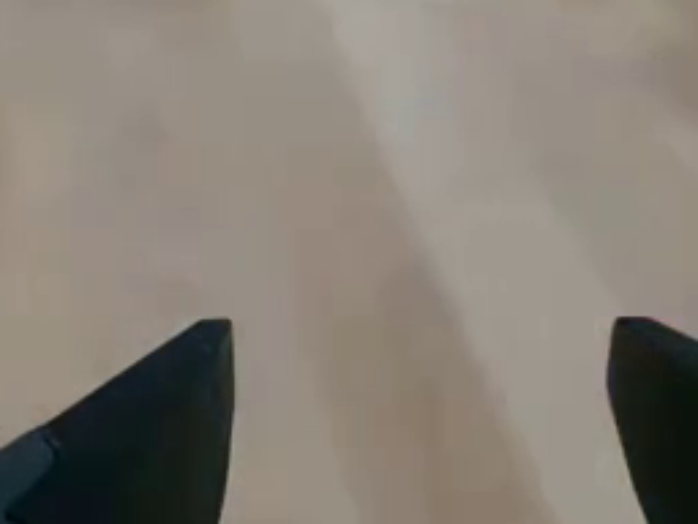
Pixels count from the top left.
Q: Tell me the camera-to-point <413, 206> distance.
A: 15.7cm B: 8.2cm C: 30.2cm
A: C
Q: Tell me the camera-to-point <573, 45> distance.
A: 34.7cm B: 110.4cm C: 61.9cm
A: A
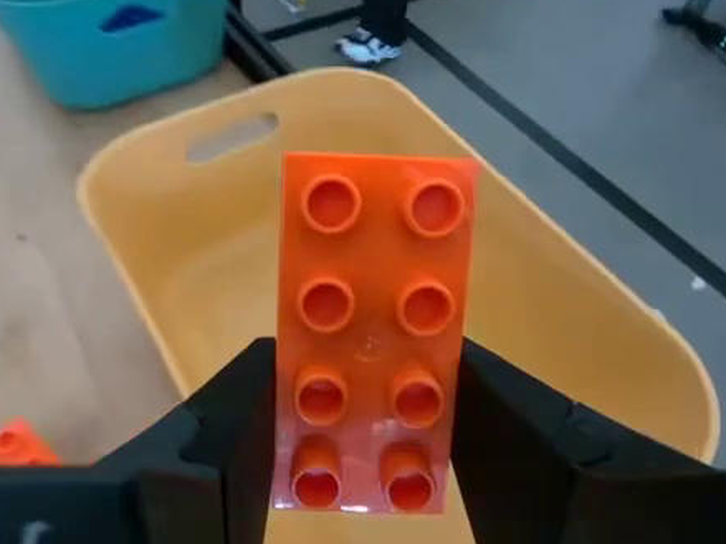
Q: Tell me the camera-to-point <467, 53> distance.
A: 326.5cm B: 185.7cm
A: B
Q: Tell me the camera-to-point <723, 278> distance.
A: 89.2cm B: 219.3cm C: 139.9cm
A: C
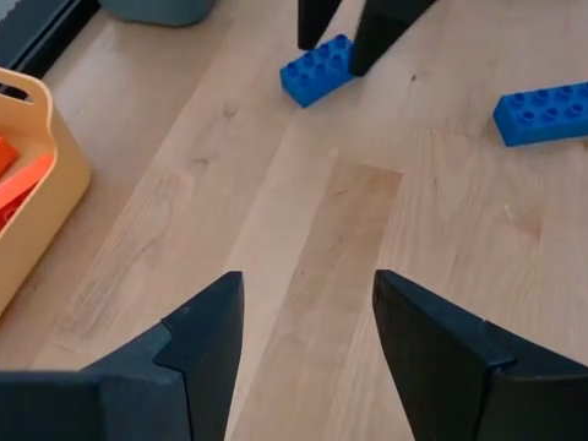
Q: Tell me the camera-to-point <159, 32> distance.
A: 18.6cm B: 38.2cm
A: B
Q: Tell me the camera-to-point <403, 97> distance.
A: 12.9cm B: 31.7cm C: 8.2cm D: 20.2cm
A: B
